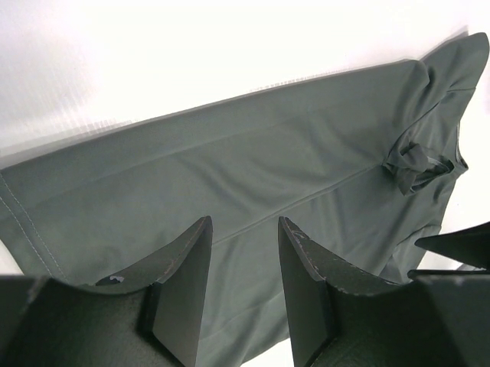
The grey cloth at [349, 154] within 4 inches of the fingers' ends?
A) Yes
B) No
B
